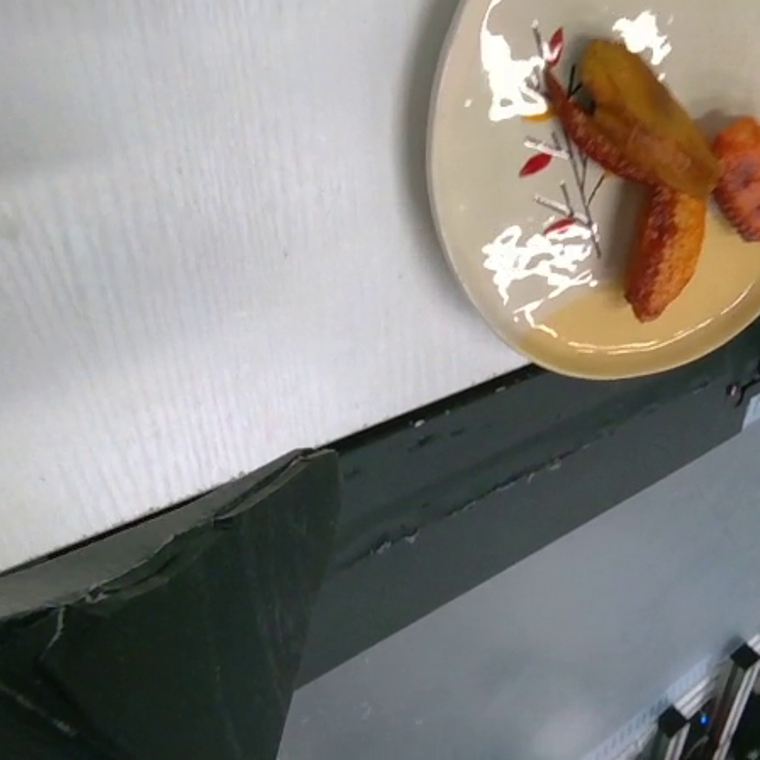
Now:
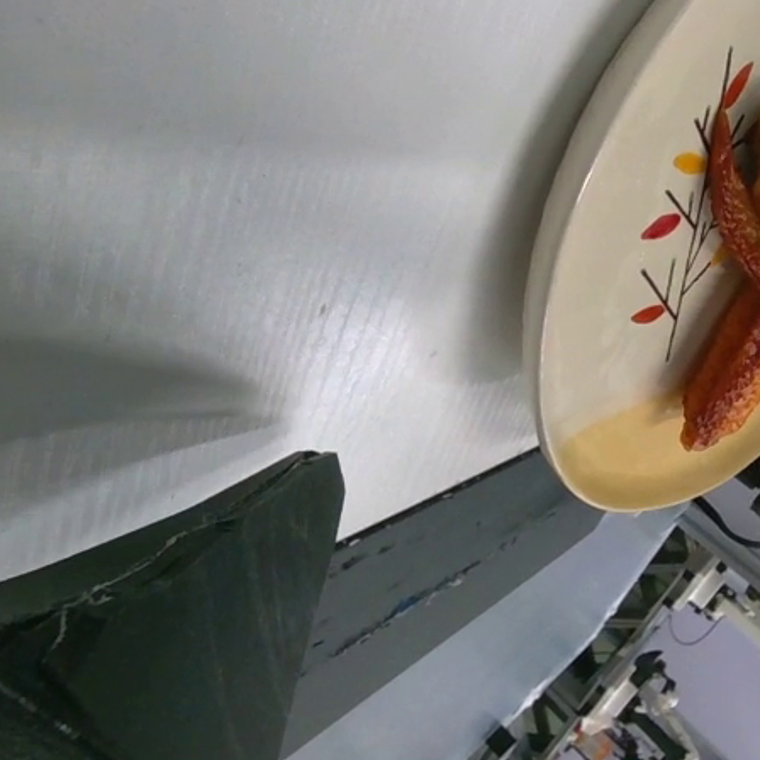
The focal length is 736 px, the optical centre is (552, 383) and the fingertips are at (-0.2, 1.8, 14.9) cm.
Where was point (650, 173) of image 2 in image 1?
[501, 131]
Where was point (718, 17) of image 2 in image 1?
[516, 6]
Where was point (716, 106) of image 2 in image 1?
[543, 66]
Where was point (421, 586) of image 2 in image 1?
[516, 466]
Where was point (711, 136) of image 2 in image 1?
[548, 89]
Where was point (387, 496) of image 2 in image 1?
[424, 384]
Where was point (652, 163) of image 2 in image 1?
[498, 124]
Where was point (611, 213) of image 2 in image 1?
[476, 168]
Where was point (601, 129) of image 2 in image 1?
[433, 115]
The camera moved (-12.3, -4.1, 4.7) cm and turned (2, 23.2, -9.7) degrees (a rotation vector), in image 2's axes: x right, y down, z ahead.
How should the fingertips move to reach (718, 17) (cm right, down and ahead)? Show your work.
Same point in image 1: (516, 6)
Lens distortion: small
Corrected for the turn = (516, 6) rotated by (-2, -23.2, 9.7) degrees = (269, -21)
Disparity in x = 269 - 718 = -449 px
Pixels from centre = 269 - 552 = -283 px
Depth = (focal length × move right - pixels from centre × move ahead) / disparity = (736 × (-12.3) - (-283) × 4.7) / (-449) = (-9052.8 - (-1330.1)) / (-449) = -7722.7 / (-449) = 17.2 cm
Right of the camera = (x - centre x) × depth / focal length = (718 - 552) × 17.2 / 736 = 3.9 cm
Down from the camera = (y - centre y) × depth / focal length = (17 - 383) × 17.2 / 736 = -8.6 cm
Offset = (right, down, depth) - fingertips = (3.9, -8.6, 17.2) - (-0.2, 1.8, 14.9) = (4.1, -10.4, 2.3) cm
Between the fingers? no
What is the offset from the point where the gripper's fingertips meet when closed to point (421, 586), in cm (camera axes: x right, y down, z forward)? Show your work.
Same point in image 1: (516, 466)
Lens distortion: small
Corrected for the turn = (516, 466) rotated by (-2, -23.2, 9.7) degrees = (175, 468)
Disparity in x = 175 - 421 = -246 px
Pixels from centre = 175 - 552 = -377 px
Depth = (focal length × move right - pixels from centre × move ahead) / disparity = (736 × (-12.3) - (-377) × 4.7) / (-246) = (-9052.8 - (-1771.9)) / (-246) = -7280.9 / (-246) = 29.6 cm
Right of the camera = (x - centre x) × depth / focal length = (421 - 552) × 29.6 / 736 = -5.3 cm
Down from the camera = (y - centre y) × depth / focal length = (586 - 383) × 29.6 / 736 = 8.2 cm
Offset = (right, down, depth) - fingertips = (-5.3, 8.2, 29.6) - (-0.2, 1.8, 14.9) = (-5.1, 6.4, 14.7) cm
Between the fingers? no
